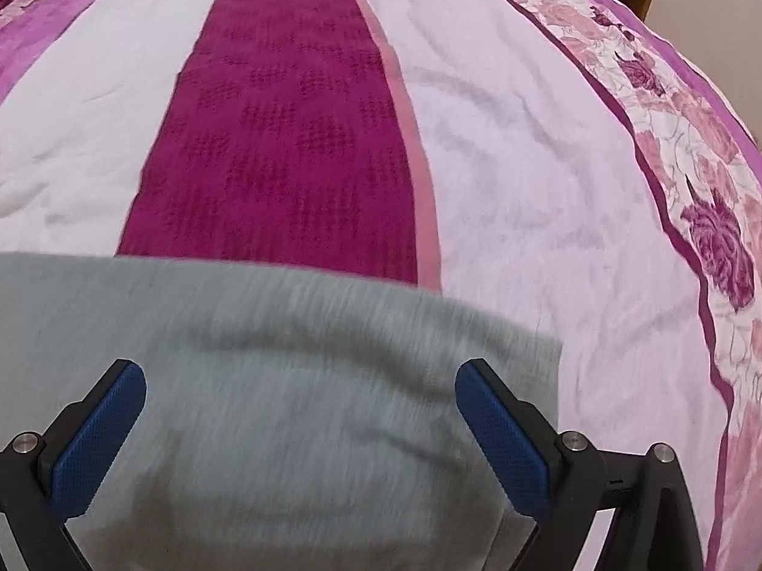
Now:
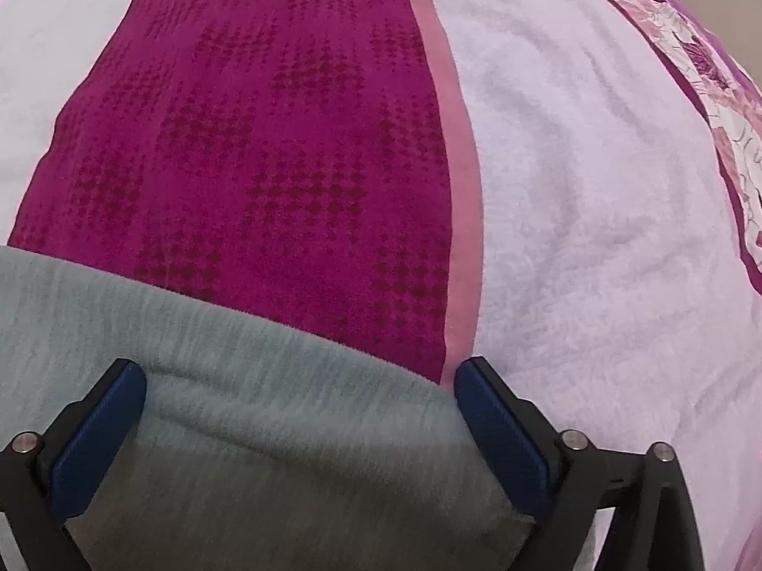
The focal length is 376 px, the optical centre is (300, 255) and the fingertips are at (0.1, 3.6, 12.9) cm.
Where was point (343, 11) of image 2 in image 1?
[339, 90]
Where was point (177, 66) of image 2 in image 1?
[230, 134]
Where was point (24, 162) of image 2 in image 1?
[118, 201]
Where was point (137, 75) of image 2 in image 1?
[201, 138]
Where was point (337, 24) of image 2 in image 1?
[336, 101]
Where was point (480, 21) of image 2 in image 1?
[435, 86]
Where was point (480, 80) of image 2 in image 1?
[433, 130]
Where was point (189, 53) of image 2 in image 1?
[236, 124]
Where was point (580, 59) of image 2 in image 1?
[512, 103]
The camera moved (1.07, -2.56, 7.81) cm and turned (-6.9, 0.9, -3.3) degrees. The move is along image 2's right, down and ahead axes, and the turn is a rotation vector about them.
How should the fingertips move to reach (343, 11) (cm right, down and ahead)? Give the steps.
Same point in image 1: (339, 90)
Lens distortion: too large to triangulate
Depth by eye ≈ 16.0 cm
Right of the camera ≈ 2.2 cm
Down from the camera ≈ -12.3 cm
From the fingertips = (right, down, depth) − fingertips = (2.2, -12.3, 16.0) − (0.1, 3.6, 12.9) = (2.1, -15.9, 3.1) cm
Between the fingers? no
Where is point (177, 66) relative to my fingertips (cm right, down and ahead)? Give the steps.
Same point in image 1: (230, 134)
Lens distortion: too large to triangulate
Depth by eye ≈ 14.7 cm
Right of the camera ≈ -5.5 cm
Down from the camera ≈ -8.5 cm
From the fingertips = (right, down, depth) − fingertips = (-5.5, -8.5, 14.7) − (0.1, 3.6, 12.9) = (-5.6, -12.1, 1.8) cm
Between the fingers? no
